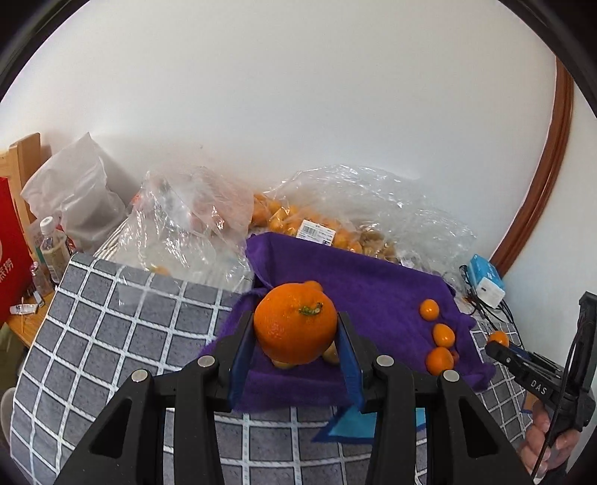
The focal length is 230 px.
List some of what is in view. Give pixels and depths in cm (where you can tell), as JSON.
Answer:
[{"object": "green stem", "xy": [309, 310], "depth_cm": 9.8}, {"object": "red bag", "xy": [9, 257]}, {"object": "purple towel", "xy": [373, 283], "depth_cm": 34.2}, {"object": "grey checked cloth", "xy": [111, 320], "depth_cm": 17.6}]

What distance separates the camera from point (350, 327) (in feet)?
0.33

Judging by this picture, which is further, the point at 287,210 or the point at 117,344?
the point at 287,210

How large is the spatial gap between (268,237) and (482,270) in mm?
524

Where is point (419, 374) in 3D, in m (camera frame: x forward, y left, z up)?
(0.069, -0.046, -0.043)

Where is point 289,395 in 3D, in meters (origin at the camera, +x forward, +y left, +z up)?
(0.162, 0.005, -0.110)

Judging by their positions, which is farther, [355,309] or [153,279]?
[355,309]

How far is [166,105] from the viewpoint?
31.7 cm

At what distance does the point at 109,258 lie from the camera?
0.22m

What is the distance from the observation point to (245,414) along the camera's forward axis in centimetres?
16.2

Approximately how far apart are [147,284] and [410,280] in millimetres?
383

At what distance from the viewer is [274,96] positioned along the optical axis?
1.079 feet

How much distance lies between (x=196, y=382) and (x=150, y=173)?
1.093 ft

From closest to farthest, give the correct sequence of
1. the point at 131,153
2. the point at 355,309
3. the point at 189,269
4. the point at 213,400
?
the point at 213,400, the point at 189,269, the point at 355,309, the point at 131,153

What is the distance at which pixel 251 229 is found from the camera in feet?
1.24

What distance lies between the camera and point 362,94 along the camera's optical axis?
1.057 ft

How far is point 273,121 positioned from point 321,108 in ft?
0.29

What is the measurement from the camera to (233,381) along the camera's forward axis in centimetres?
6.9
